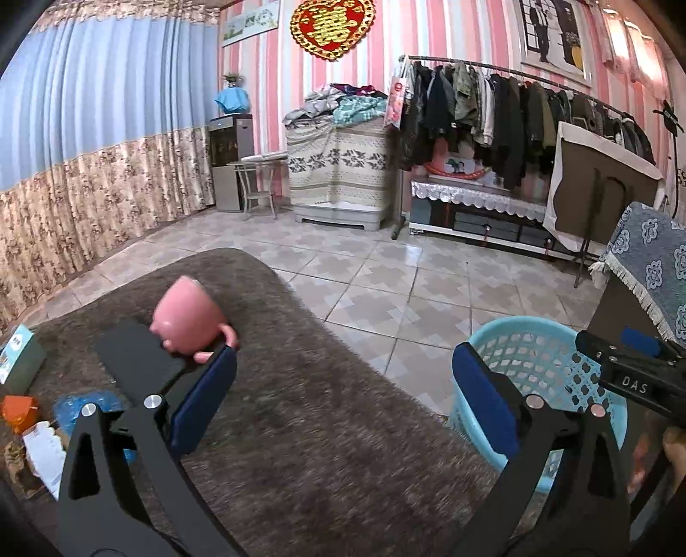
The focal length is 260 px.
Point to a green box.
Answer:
(17,356)

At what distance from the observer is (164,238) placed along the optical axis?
1978 mm

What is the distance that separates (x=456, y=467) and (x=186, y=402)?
19.3cm

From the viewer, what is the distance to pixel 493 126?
4.136ft

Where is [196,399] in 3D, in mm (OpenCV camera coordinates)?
(-47, 41, 69)

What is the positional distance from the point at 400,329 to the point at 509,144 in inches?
52.07

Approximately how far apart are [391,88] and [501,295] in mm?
1437

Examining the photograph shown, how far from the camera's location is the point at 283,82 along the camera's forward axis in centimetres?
203.9

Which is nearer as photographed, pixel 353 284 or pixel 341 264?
pixel 353 284

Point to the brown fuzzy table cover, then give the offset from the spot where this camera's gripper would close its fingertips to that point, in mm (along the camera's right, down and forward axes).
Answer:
(300, 429), offset (-34, 94, 58)

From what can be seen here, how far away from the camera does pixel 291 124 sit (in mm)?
1754

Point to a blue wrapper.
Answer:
(68, 409)

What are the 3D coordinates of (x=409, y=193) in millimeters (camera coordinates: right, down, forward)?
(519, -617, 1954)

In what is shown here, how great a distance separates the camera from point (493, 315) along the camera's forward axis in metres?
1.072

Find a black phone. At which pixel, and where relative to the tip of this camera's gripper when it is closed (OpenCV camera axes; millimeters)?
(137,360), offset (-226, 63, 85)

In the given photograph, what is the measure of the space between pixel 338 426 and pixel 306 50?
2.745 metres

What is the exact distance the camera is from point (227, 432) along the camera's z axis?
0.584 feet

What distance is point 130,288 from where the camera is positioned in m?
0.331

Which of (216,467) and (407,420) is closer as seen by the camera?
(216,467)

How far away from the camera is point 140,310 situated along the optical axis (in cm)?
29.4

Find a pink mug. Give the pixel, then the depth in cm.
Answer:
[189,317], 23.2 cm

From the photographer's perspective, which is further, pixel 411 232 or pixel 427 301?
pixel 411 232
